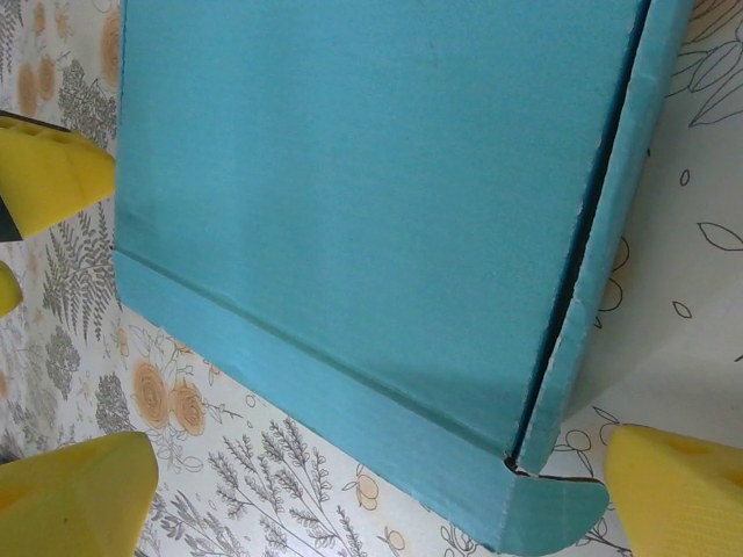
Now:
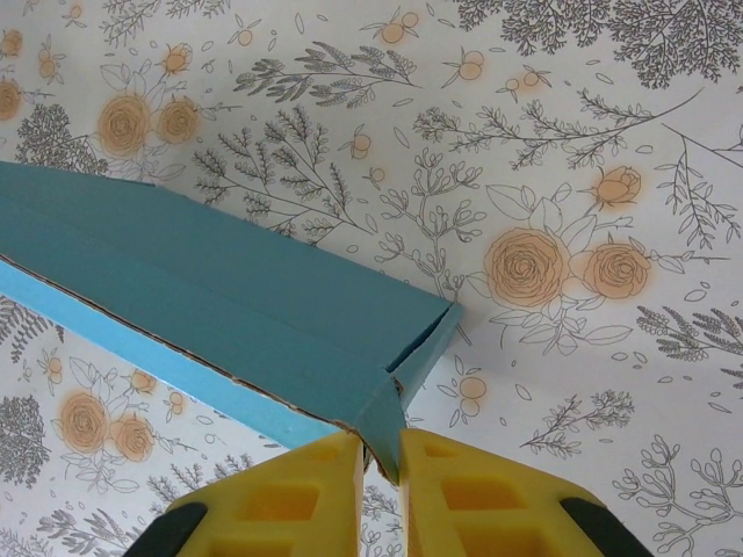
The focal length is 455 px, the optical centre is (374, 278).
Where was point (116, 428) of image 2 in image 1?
[174, 398]
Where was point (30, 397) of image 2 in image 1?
[113, 374]
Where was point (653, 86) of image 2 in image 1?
out of view
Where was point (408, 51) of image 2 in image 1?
out of view
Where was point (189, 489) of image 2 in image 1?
[244, 466]
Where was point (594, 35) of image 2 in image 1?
out of view
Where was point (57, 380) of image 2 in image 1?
[126, 352]
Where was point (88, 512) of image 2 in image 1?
[172, 494]
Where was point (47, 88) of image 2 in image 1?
[65, 48]
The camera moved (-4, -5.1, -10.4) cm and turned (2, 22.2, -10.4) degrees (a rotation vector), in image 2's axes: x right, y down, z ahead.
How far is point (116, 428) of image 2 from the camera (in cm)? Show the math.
In image 1: (174, 398)
Lens distortion: small
Without the rotation = (174, 398) rotated by (-2, -22.2, 10.4) degrees = (-130, 387)
Shift in x = -130 − 116 = -246 px
Pixels from centre = -130 − 374 = -504 px
Depth = (focal length × move right − pixels from centre × move ahead) / shift = (455 × (-4) − (-504) × (-10.4)) / (-246) = (-1820 − 5241.6) / (-246) = -7061.6 / (-246) = 28.7 cm
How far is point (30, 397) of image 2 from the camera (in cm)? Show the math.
In image 1: (113, 374)
Lens distortion: small
Without the rotation = (113, 374) rotated by (-2, -22.2, 10.4) degrees = (-237, 344)
Shift in x = -237 − 30 = -267 px
Pixels from centre = -237 − 374 = -611 px
Depth = (focal length × move right − pixels from centre × move ahead) / shift = (455 × (-4) − (-611) × (-10.4)) / (-267) = (-1820 − 6354.4) / (-267) = -8174.4 / (-267) = 30.6 cm
